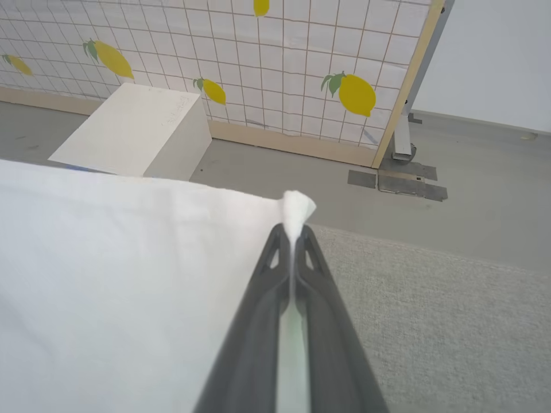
the rigid white box depth (centimetres) ... 63.6
lemon-print grid panel position in the image ... column 269, row 68
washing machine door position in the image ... Not visible
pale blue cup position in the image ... Pale blue cup not found
